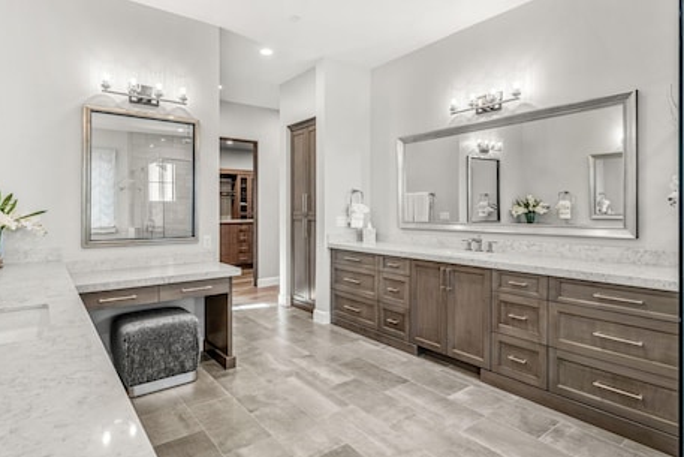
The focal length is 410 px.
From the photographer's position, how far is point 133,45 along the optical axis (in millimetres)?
3039

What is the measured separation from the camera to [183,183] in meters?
3.30

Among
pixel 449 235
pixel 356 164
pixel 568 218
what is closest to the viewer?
pixel 568 218

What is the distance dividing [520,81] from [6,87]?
3.81 m

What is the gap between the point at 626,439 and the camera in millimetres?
2397

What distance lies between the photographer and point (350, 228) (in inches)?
183

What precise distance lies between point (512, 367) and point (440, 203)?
65.3 inches

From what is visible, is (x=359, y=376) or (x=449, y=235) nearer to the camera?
(x=359, y=376)

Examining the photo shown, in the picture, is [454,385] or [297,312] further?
[297,312]

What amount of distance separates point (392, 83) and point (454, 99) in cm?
87

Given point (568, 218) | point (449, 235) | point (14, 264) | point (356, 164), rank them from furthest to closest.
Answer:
point (356, 164) > point (449, 235) > point (568, 218) > point (14, 264)

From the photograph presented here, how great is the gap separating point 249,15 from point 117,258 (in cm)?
225

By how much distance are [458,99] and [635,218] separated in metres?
1.77

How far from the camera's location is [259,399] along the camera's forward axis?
2702mm

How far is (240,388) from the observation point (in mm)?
2843

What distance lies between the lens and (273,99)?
19.6 ft

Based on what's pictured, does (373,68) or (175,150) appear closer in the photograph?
(175,150)

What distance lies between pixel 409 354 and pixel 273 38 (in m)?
3.19

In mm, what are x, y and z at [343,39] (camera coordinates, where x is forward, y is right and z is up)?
(3906, 4, 1848)

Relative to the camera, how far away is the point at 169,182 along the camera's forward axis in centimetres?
325

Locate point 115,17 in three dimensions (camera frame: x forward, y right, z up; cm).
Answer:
(295, -174, 162)

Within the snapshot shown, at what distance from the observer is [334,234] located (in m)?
4.51

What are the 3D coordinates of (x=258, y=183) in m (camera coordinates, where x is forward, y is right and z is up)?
(6.39, -1.36, 0.73)
